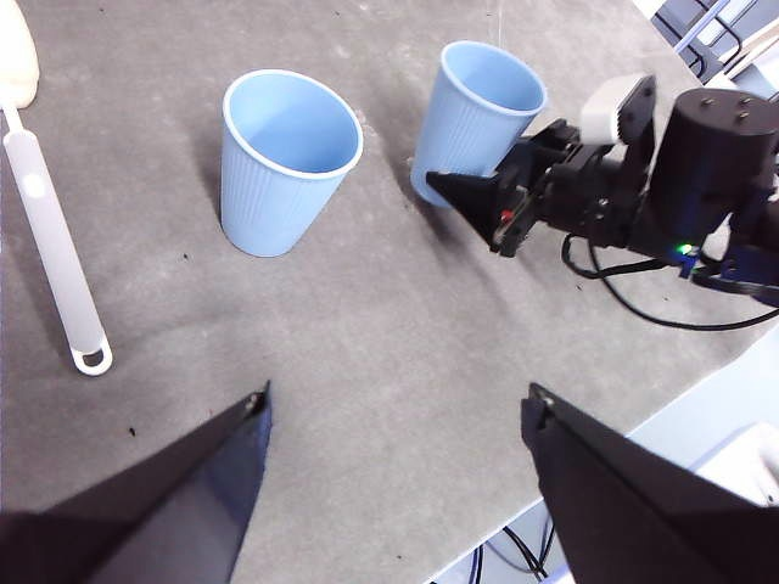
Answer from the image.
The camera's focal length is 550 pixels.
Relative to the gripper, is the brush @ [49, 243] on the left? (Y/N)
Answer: Y.
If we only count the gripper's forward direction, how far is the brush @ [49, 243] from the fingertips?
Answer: Approximately 0.198 meters.
